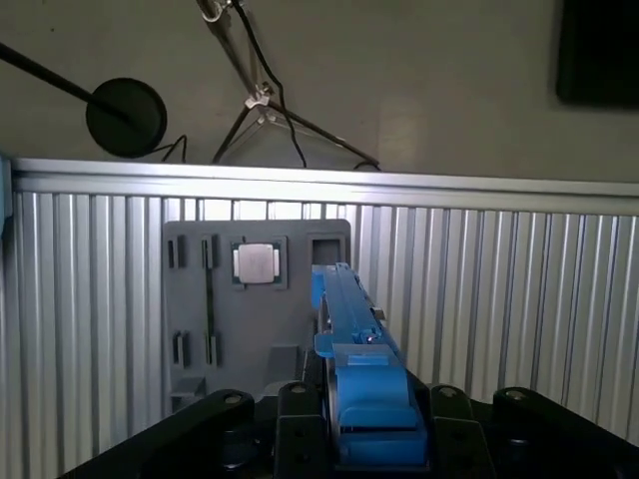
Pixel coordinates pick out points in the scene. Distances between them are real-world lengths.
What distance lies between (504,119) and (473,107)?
0.108m

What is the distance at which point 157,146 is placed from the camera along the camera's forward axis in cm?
124.9

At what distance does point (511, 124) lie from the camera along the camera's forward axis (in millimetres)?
1263

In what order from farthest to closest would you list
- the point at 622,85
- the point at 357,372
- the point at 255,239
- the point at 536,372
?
the point at 622,85 → the point at 536,372 → the point at 255,239 → the point at 357,372

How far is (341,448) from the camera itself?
96 millimetres

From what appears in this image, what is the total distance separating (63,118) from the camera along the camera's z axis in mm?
1244

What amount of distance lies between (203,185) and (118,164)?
9.5cm

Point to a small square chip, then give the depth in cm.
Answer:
(256, 262), 42.6 cm

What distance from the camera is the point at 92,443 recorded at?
0.459 m

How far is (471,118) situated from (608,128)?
1.493 feet

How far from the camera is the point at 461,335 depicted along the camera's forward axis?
0.458 m

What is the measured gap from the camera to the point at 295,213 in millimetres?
445

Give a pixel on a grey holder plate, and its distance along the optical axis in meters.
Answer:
(199, 300), 0.440 meters

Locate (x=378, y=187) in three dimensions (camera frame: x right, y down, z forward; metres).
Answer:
(0.068, -0.066, 0.447)

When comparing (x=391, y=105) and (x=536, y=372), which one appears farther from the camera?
(x=391, y=105)

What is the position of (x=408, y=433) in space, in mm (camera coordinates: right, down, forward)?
(23, 47, 99)

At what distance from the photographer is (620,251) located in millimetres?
461

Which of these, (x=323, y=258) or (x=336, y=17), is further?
(x=336, y=17)

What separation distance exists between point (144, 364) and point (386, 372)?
1.390 ft
